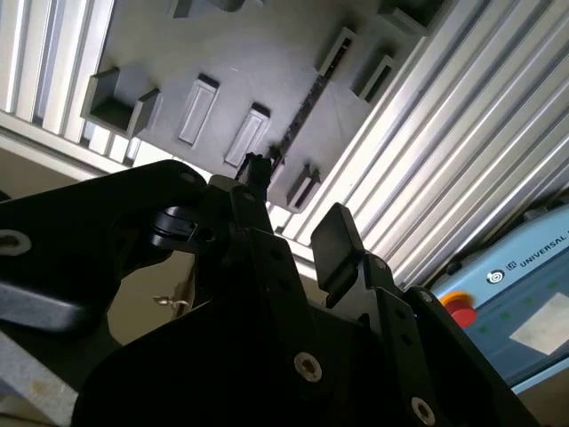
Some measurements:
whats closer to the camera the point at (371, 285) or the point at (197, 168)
The point at (371, 285)
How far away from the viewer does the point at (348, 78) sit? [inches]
11.0 inches
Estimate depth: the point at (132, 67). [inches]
10.8 inches
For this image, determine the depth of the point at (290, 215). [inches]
13.9 inches
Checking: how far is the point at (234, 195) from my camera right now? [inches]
4.3 inches
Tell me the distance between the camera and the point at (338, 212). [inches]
5.6 inches
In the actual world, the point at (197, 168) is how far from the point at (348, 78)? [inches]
6.0 inches
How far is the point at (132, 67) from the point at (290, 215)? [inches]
7.4 inches
